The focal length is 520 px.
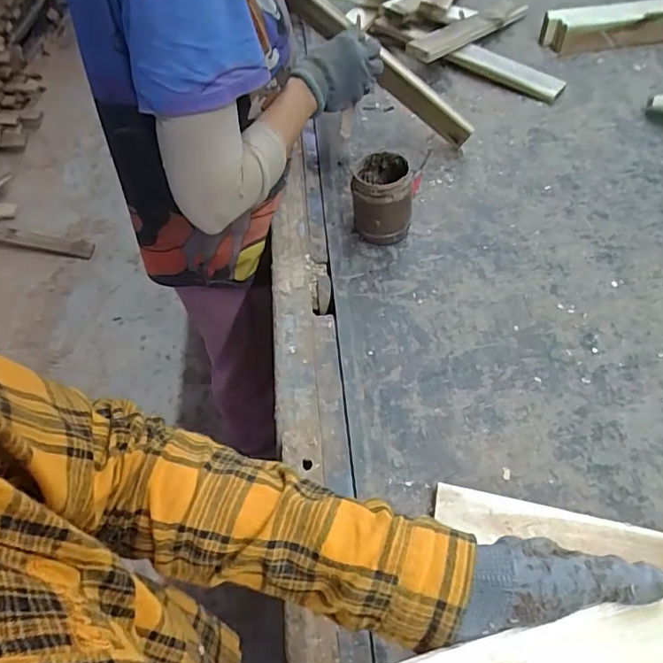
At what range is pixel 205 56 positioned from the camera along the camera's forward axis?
0.46 m

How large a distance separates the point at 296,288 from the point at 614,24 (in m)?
0.77

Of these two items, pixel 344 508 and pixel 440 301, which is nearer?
pixel 344 508

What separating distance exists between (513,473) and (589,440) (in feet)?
0.29

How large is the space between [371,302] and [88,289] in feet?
4.41

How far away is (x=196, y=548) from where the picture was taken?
0.31 metres

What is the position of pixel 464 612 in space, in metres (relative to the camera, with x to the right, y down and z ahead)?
(0.068, 0.143, 0.264)

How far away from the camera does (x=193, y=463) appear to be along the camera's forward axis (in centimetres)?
32.3

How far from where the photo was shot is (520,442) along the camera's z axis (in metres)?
0.52

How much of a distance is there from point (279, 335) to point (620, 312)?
39.5cm

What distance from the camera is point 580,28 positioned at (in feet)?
3.05

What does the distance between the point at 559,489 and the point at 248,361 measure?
23.81 inches

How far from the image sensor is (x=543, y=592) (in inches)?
10.25

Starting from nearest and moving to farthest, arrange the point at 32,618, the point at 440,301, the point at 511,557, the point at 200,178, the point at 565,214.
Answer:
the point at 32,618
the point at 511,557
the point at 200,178
the point at 440,301
the point at 565,214

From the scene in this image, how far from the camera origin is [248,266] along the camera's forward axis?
74.1 centimetres

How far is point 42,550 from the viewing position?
0.689 ft

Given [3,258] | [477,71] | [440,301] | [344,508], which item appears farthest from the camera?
[3,258]

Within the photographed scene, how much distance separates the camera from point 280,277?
64.8cm

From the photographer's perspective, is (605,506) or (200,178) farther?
(200,178)

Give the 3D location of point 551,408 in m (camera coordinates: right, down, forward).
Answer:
(0.227, 0.080, 0.540)

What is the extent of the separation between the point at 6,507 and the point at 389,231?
52.5 cm

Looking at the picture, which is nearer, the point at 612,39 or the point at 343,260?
the point at 343,260

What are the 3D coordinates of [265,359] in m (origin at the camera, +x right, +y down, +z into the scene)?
(-0.121, 0.052, 0.951)
